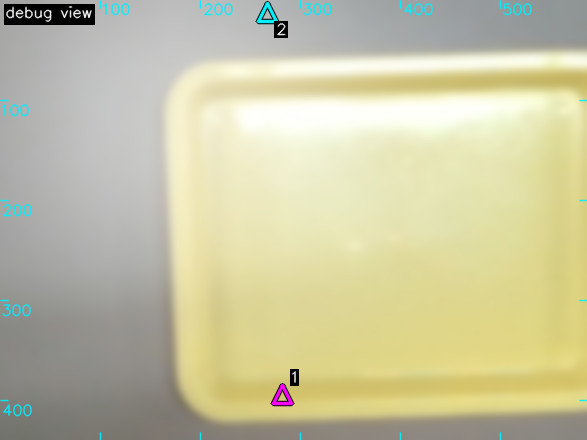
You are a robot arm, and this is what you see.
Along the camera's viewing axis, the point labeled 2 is 63.2 cm out.
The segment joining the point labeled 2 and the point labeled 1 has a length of 28.5 cm.
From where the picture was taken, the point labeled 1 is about 64.0 cm away.
